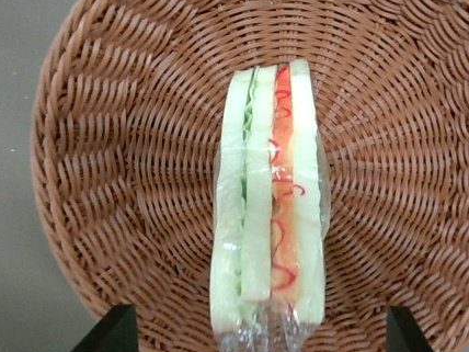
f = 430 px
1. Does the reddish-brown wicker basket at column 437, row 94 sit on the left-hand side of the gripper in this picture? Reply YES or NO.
NO
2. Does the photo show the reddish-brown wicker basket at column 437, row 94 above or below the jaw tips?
above
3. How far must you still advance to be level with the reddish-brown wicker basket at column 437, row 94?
0.12 meters
